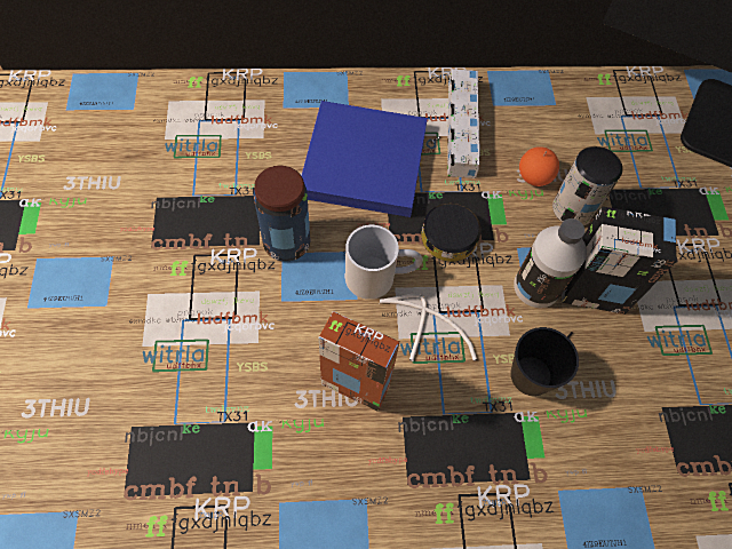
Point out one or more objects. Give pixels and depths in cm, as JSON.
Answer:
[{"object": "box", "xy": [364, 158], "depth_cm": 104.1}, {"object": "cup", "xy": [543, 361], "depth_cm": 92.7}, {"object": "bottle", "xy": [551, 263], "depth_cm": 86.4}]

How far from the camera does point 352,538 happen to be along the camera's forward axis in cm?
82.0

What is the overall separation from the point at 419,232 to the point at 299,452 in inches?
14.57

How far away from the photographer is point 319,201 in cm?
103.4

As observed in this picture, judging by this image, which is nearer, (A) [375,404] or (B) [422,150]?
(A) [375,404]

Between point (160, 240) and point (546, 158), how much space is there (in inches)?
23.32

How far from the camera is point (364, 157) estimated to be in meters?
1.042

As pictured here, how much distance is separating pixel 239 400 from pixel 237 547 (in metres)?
0.181

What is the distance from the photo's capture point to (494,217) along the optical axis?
1.035m

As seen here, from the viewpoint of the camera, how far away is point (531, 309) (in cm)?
96.8

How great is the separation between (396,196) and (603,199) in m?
0.300

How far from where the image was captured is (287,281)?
0.972 m

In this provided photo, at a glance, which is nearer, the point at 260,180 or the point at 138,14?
the point at 260,180

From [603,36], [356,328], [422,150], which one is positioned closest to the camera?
[356,328]

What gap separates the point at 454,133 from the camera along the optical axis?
1.058m

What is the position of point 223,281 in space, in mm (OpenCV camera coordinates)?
(-205, 11, 968)

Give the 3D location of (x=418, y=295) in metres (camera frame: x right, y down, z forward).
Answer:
(0.075, 0.030, 0.964)

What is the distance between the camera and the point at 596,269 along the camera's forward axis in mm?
874
